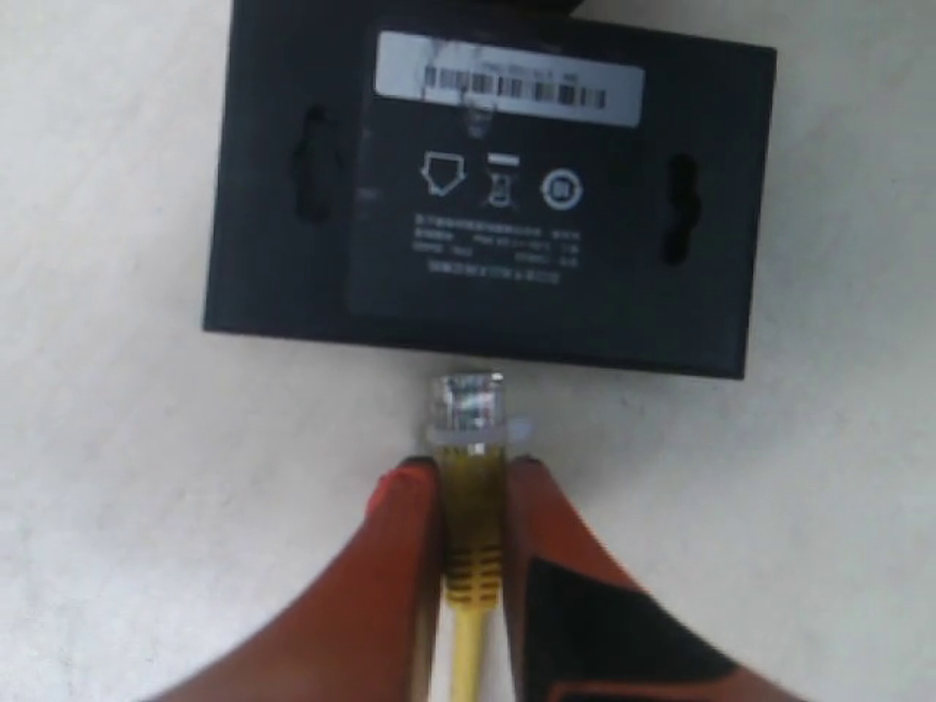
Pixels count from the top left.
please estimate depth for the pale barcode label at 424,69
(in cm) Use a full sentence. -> The camera sees the pale barcode label at 424,69 at a depth of 10.1 cm.
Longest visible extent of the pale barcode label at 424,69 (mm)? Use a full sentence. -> A ruler laid along the pale barcode label at 424,69 would read about 38 mm.
